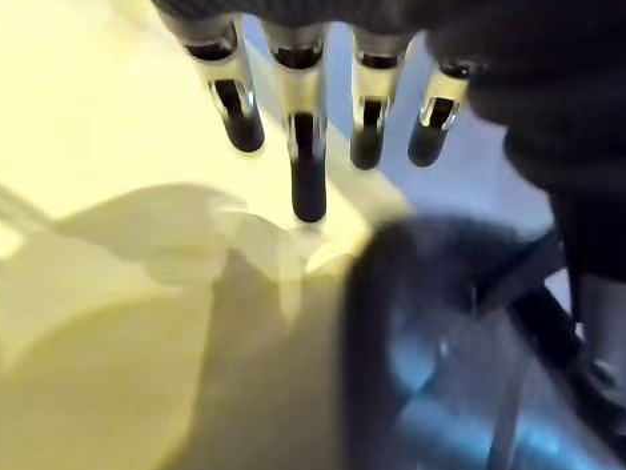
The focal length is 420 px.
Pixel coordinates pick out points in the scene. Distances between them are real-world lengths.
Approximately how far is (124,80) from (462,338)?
16.4 cm

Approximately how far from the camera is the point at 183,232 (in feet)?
0.484

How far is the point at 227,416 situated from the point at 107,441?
0.098ft

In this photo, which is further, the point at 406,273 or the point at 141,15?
the point at 141,15

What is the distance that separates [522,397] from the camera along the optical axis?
13.7cm

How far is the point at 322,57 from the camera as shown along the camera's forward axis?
0.396 ft

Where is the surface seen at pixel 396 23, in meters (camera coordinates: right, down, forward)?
(0.011, -0.028, 0.060)

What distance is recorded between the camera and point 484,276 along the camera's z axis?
145 millimetres

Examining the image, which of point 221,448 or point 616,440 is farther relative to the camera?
point 616,440

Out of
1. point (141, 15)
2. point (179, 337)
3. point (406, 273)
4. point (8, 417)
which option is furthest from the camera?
point (141, 15)

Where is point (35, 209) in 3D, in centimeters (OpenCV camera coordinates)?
(-7.9, -0.6, 12.6)

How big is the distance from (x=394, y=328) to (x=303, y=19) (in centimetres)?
10.5

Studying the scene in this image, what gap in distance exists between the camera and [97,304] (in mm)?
118

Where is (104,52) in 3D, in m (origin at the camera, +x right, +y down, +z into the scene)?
(-0.081, -0.070, 0.182)

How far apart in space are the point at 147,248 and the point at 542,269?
0.122 meters

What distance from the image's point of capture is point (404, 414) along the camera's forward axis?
12.7 cm

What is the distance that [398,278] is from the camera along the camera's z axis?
152 millimetres

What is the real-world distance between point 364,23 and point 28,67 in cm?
14.2

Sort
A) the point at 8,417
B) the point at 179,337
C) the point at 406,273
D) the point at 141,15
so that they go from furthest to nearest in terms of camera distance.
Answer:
1. the point at 141,15
2. the point at 406,273
3. the point at 179,337
4. the point at 8,417

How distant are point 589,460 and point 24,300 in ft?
0.596

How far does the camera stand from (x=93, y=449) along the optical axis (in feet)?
0.318

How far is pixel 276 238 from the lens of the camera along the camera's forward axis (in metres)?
0.169

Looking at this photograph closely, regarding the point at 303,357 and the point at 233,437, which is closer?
the point at 233,437
